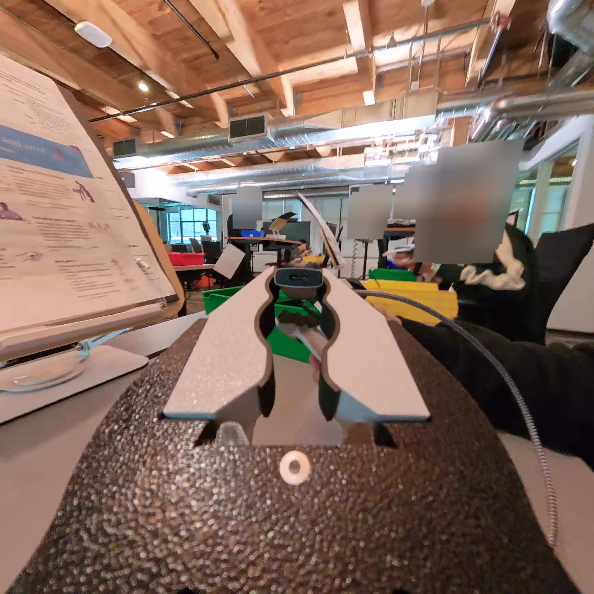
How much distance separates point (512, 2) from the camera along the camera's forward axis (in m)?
2.100

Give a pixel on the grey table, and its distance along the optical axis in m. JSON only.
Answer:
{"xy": [38, 449], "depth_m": 0.242}

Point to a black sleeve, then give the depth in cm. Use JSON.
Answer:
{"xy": [482, 369], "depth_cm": 28.2}

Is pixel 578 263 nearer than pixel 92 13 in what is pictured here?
Yes

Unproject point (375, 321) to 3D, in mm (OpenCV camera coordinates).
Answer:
(30, 9, 95)

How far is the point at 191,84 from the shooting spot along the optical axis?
3.637 meters

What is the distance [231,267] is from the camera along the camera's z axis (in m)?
3.640

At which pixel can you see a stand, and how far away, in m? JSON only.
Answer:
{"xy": [172, 272], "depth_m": 0.470}

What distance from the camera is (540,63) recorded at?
2.740 m

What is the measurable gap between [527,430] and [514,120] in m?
3.941

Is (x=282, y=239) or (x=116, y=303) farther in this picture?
(x=282, y=239)

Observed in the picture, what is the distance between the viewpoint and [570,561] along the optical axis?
0.534 ft

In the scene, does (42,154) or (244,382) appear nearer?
(244,382)

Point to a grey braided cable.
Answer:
[505,373]

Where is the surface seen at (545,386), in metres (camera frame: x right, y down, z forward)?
(0.263, 0.095, 0.263)

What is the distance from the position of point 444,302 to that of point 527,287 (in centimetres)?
38.8

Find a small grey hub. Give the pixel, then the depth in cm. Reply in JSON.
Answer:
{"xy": [298, 279], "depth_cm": 12.6}

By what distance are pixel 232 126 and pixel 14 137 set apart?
429.1 centimetres

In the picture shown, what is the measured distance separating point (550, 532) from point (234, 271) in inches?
144.94

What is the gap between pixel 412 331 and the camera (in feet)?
0.993

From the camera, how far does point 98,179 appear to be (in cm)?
41.1

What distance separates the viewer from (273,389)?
7.9 centimetres
